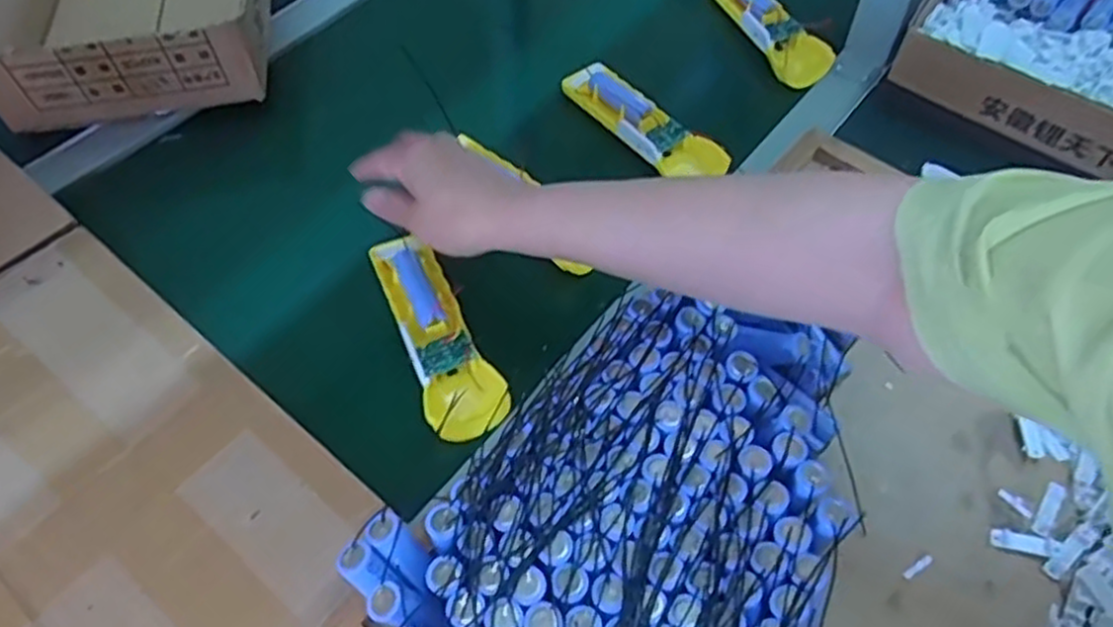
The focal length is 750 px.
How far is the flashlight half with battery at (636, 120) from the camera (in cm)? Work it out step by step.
Endpoints: (570, 73), (716, 175)
Actual size ≈ 14.3 cm
Size in the image = √((716 - 570)² + (175 - 73)²) = 178 px
Distance from the camera = focal length × actual size / size in the image = 750 × 14.3 / 178 = 60.3 cm
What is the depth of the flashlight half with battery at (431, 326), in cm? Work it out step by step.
Endpoints: (406, 235), (476, 439)
Actual size ≈ 14.3 cm
Size in the image = √((476 - 406)² + (439 - 235)²) = 216 px
Distance from the camera = focal length × actual size / size in the image = 750 × 14.3 / 216 = 49.7 cm
